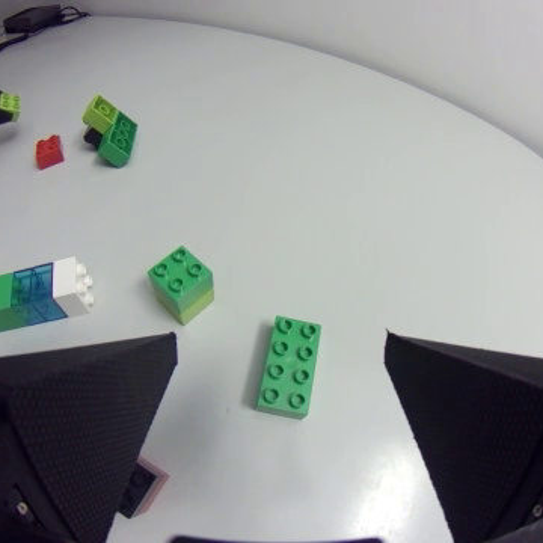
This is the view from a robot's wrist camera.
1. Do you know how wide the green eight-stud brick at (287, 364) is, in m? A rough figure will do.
About 0.03 m across.
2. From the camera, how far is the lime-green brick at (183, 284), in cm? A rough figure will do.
I'd estimate 21 cm.
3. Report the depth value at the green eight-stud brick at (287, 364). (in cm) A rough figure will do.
It's about 21 cm away.
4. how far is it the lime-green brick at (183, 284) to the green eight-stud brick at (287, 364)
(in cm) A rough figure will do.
Looks like 8 cm.
